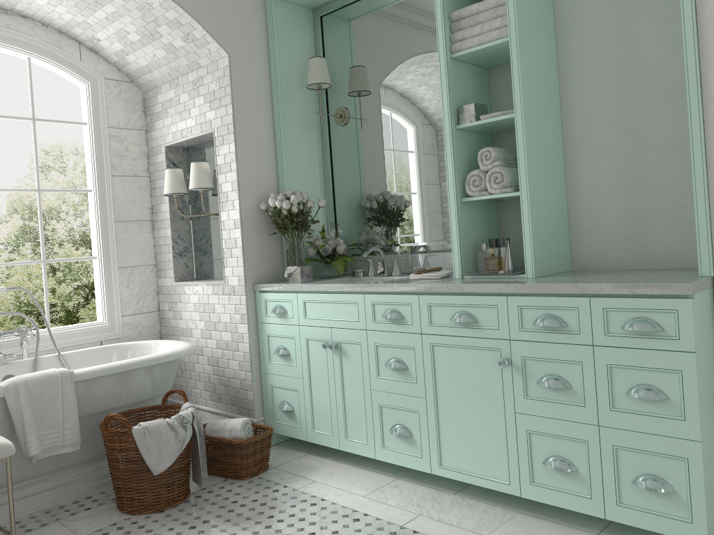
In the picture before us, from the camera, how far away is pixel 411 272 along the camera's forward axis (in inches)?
168

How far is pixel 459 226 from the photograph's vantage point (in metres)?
3.49

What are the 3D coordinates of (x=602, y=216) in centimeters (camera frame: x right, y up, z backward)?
(133, 14, -336)

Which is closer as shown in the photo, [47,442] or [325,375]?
[47,442]

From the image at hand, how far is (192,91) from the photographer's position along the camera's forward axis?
4608 millimetres

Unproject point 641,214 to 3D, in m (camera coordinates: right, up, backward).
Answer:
(1.48, 0.14, -3.22)

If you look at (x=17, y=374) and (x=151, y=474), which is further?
(x=17, y=374)

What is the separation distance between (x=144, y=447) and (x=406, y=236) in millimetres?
2118

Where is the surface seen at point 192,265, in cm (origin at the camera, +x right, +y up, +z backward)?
(-134, -19, -505)

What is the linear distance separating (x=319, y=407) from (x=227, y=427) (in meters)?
0.58

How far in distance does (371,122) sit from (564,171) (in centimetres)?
152

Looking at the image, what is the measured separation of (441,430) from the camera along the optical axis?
10.8ft

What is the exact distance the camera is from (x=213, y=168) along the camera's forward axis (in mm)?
4794

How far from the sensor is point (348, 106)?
15.1ft

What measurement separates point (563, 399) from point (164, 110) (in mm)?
3676

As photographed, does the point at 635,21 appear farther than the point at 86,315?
No

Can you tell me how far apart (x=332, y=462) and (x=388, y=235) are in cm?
158

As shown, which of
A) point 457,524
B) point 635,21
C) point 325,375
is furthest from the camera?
point 325,375

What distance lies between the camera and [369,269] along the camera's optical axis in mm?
4272

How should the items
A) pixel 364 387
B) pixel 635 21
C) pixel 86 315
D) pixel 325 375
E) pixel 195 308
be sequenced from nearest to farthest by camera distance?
pixel 635 21 < pixel 364 387 < pixel 325 375 < pixel 195 308 < pixel 86 315

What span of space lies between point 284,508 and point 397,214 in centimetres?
204

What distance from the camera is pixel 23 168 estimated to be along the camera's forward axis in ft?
30.1

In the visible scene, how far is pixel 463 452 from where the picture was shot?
10.5 feet
